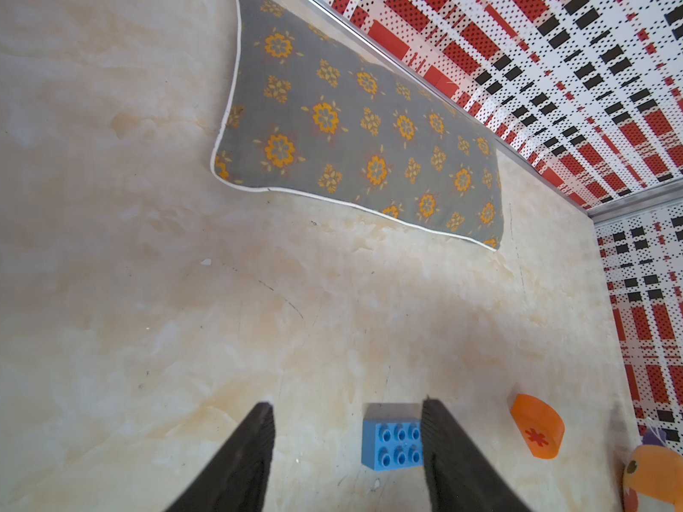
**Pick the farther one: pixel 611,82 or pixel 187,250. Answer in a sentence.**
Between pixel 611,82 and pixel 187,250, the more distant from the lens is pixel 611,82.

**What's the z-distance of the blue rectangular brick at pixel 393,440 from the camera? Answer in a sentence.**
Along the camera's viewing axis, the blue rectangular brick at pixel 393,440 is 0.243 meters out.

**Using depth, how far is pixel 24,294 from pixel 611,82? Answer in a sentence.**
A straight line from pixel 24,294 to pixel 611,82 would be 0.733 meters long.

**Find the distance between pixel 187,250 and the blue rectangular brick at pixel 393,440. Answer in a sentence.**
The segment joining pixel 187,250 and the blue rectangular brick at pixel 393,440 has a length of 0.219 meters.

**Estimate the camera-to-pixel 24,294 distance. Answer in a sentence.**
The z-distance from the camera to pixel 24,294 is 0.166 meters.

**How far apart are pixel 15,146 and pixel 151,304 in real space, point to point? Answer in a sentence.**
The direct distance between pixel 15,146 and pixel 151,304 works out to 0.119 meters.

